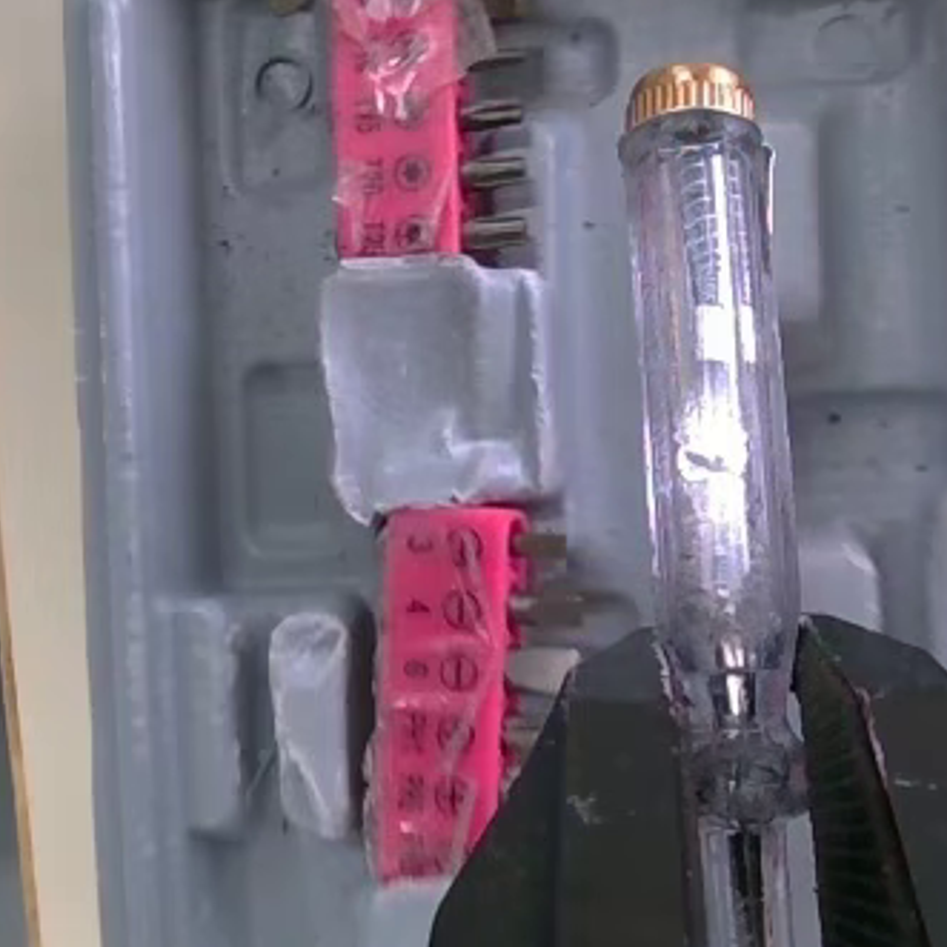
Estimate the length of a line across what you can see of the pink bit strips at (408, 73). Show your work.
Actual size ~ 1.6 cm
Edge pixels: (334, 76), (460, 72)
Apparent size = sqrt((460 - 334)**2 + (76 - 72)**2) = 126 px
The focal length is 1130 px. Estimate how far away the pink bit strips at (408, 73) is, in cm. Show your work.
Depth = focal length * actual size / apparent size = 1130 * 1.6 / 126 = 14.3 cm
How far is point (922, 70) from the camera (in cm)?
13.2
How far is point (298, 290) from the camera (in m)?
0.15
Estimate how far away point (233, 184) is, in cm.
15.3
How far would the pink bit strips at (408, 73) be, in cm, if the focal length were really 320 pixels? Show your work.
Depth = focal length * actual size / apparent size = 320 * 1.6 / 126 = 4.1 cm
